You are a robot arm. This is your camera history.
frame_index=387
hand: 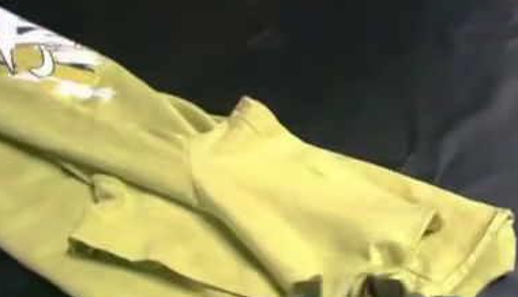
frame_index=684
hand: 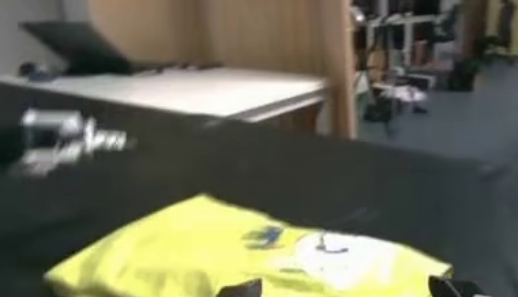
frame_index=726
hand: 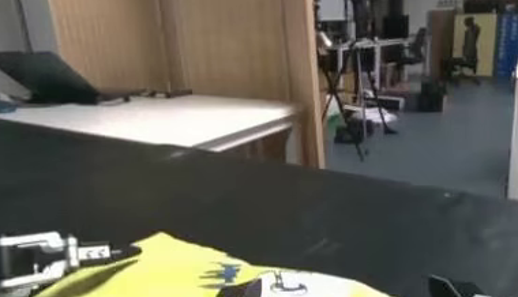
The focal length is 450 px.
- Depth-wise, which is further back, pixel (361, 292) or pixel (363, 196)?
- Probably pixel (363, 196).
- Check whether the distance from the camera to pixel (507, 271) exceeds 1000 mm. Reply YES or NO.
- NO
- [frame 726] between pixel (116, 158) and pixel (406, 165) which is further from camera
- I'd go with pixel (406, 165).
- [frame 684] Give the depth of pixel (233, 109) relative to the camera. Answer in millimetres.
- Somewhere near 1121 mm.
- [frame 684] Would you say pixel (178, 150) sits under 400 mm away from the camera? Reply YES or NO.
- NO
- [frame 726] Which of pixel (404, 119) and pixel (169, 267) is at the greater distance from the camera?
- Pixel (404, 119) is further away.
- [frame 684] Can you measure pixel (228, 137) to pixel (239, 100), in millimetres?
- The distance is about 390 mm.
